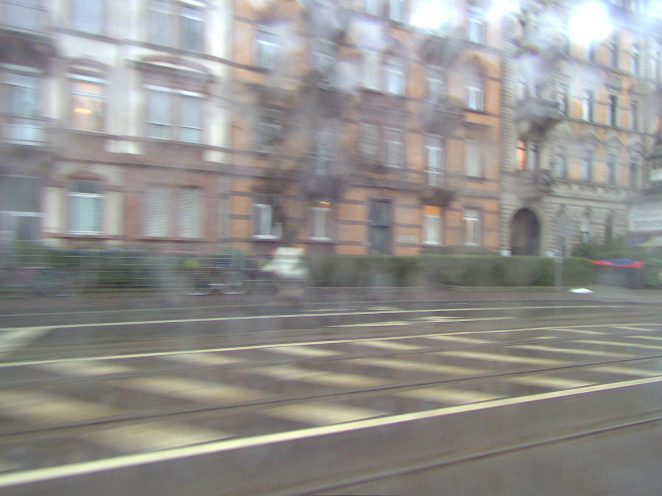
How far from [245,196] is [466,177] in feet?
39.1

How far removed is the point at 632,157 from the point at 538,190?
34.4 feet

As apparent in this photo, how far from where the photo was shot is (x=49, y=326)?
11776 mm

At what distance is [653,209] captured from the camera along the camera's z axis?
2043cm

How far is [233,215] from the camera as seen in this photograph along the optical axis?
17825mm

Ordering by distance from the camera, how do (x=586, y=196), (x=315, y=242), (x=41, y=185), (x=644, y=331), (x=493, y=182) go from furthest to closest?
(x=586, y=196) > (x=493, y=182) > (x=315, y=242) > (x=41, y=185) > (x=644, y=331)

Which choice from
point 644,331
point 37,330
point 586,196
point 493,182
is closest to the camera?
point 644,331

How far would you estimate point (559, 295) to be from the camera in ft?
45.5

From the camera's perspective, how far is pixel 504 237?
22693 millimetres

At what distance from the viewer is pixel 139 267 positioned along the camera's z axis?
12.6 metres

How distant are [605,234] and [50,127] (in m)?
30.8

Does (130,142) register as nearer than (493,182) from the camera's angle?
Yes

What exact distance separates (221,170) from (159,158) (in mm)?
2420

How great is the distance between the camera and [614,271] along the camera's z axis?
66.2 feet

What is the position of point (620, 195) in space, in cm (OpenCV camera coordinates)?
(1944, -340, 2630)

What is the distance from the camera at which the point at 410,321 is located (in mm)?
14691

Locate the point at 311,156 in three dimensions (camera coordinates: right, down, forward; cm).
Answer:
(-67, -312, 1443)

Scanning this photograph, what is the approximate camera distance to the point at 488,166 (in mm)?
22464

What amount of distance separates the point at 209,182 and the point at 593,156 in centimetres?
2348

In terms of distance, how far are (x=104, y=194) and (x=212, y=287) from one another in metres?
6.69

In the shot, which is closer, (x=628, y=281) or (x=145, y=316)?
(x=145, y=316)

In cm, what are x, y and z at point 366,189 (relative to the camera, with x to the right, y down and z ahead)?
(177, -275, 1996)

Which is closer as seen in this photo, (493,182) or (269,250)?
(269,250)
